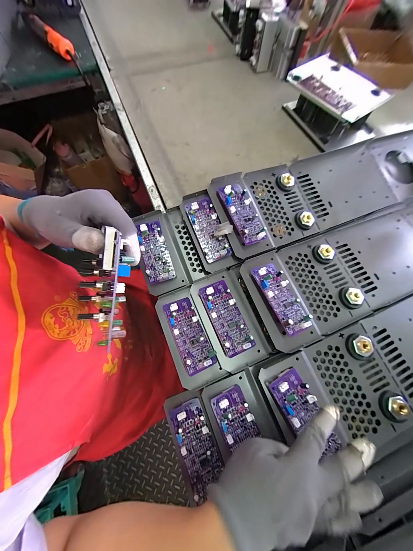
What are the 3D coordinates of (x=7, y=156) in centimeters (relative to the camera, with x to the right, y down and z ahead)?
(-104.1, -62.4, 101.0)

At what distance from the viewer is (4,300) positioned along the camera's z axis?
19.2 cm

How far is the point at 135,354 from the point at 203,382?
15.1 centimetres

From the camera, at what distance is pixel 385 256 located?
0.370 metres

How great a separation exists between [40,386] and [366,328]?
0.433 meters

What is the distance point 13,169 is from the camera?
2.860ft

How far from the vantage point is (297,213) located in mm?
374

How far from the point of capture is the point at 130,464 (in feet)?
1.048

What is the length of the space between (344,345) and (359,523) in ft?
0.606

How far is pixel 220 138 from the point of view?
0.506 metres

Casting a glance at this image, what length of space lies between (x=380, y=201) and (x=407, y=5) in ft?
2.295

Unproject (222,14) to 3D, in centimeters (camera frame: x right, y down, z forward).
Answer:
(5.5, -89.2, 66.1)

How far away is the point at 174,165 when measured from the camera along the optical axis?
1.506 feet

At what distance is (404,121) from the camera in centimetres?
67.9

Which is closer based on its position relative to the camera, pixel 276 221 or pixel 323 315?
pixel 323 315

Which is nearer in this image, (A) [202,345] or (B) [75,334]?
(B) [75,334]

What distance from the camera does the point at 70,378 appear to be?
217 millimetres

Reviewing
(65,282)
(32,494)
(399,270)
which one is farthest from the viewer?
(399,270)

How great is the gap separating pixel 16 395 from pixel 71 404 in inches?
2.33

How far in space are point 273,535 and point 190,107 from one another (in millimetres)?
809

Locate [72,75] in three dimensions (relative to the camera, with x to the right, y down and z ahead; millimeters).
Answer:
(-426, -634, 612)

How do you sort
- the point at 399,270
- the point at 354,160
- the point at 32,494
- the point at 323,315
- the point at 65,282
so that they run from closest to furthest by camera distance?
the point at 32,494 → the point at 65,282 → the point at 323,315 → the point at 399,270 → the point at 354,160

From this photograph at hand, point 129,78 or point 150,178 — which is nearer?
point 150,178
